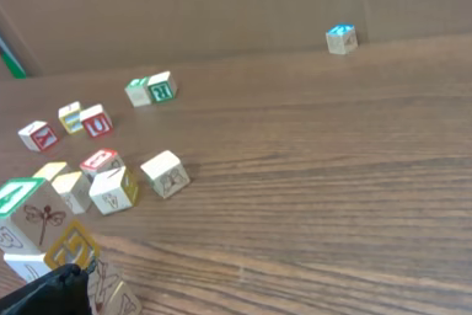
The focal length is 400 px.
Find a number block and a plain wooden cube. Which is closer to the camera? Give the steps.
Number block: at (21, 217), depth ≈ 20.2 cm
Plain wooden cube: at (162, 169), depth ≈ 37.0 cm
Compare the depths: 20.2 < 37.0
Closer to the camera: number block
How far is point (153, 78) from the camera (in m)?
0.579
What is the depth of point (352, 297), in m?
0.247
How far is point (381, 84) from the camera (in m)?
0.456
